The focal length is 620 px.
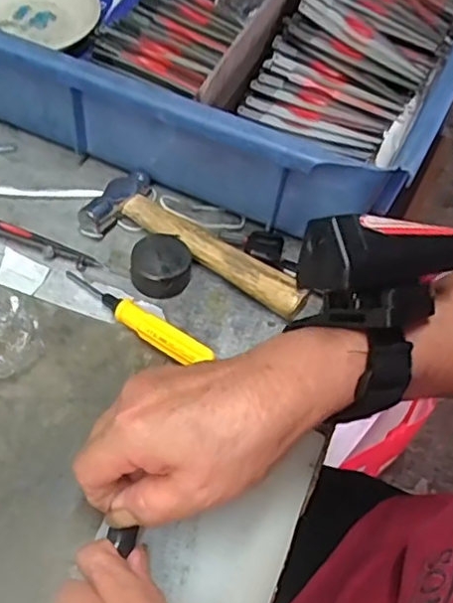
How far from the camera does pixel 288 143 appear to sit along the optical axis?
38.9cm

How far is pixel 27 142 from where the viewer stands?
48.8cm

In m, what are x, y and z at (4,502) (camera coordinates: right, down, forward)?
(-0.118, 0.107, 0.309)

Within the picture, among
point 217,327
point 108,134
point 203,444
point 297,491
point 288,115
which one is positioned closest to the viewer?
point 203,444

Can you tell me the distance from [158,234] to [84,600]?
250 mm

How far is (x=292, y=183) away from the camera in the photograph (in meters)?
0.413

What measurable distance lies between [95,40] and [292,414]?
0.383 m

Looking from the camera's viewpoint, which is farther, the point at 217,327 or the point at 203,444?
the point at 217,327

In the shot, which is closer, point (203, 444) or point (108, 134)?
point (203, 444)

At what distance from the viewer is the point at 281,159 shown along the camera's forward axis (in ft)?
1.280

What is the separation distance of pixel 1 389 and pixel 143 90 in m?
0.200

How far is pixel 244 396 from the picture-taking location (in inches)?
10.29

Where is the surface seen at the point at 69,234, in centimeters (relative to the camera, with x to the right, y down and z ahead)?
(-10.9, -4.4, 43.3)

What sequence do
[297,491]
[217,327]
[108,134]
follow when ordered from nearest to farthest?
[297,491]
[217,327]
[108,134]

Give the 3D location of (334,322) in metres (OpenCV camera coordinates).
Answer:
(0.046, 0.011, 0.289)

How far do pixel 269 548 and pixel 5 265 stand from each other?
0.247 meters

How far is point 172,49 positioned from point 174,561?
402 mm

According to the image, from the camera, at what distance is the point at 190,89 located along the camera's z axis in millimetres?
507

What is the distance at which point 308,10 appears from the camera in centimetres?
52.0

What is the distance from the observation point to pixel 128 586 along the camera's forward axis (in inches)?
9.58

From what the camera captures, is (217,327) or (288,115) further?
(288,115)

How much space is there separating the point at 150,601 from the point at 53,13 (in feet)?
1.671

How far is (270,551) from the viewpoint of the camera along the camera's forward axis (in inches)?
12.59
